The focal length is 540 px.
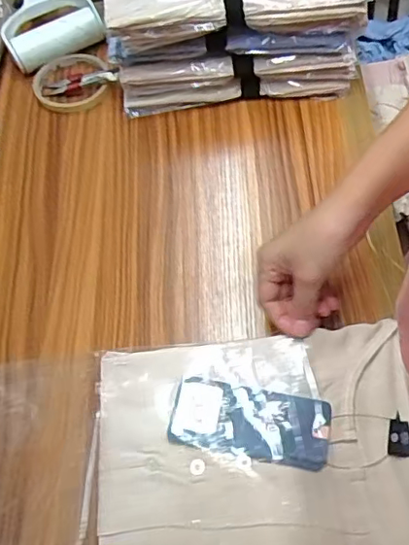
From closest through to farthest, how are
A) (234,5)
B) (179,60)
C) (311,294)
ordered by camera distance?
(311,294) → (234,5) → (179,60)

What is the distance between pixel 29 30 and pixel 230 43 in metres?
0.25

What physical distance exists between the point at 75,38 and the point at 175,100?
16.0 cm

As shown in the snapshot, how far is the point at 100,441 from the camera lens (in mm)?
450

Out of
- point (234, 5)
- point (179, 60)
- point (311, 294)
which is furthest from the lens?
point (179, 60)

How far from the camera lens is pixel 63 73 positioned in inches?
25.48

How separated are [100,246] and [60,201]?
0.08 meters

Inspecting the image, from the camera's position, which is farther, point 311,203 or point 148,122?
point 148,122

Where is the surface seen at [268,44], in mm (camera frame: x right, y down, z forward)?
(66, -237, 538)

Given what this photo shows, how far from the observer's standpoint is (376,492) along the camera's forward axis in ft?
1.36

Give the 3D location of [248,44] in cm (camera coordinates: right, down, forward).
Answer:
(4.5, -23.8, 54.1)

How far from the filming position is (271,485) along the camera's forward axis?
1.384 feet

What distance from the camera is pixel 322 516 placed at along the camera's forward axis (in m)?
0.41

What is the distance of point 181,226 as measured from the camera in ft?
1.82

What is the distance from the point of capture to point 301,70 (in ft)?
1.85

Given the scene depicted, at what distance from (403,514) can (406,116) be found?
0.968ft

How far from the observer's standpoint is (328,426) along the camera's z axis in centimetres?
43.0

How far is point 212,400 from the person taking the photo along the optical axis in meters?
0.44

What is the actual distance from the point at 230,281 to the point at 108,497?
205 mm

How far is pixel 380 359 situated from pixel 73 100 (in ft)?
1.45

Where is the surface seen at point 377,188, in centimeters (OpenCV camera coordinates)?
(13.1, -6.3, 39.7)

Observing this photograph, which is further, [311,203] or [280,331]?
[311,203]

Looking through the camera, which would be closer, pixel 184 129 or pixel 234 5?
pixel 234 5
